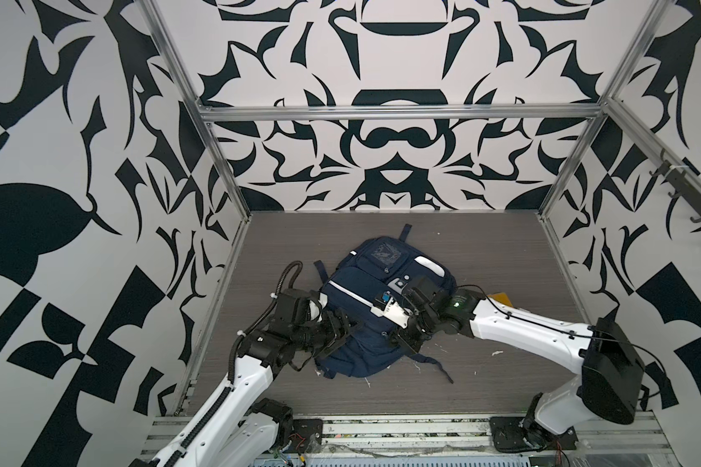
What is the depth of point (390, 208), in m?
1.278
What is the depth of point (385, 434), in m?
0.767
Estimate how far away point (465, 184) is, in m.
1.202
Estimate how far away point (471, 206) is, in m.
1.273
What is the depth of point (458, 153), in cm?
110.4
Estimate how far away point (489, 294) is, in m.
0.994
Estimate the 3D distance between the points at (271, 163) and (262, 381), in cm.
80.5
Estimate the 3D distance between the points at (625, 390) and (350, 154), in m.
0.948
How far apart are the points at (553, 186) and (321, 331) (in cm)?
101.7
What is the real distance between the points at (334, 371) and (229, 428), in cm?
38.6
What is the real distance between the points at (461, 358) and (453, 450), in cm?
22.4
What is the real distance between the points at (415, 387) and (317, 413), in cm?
25.9
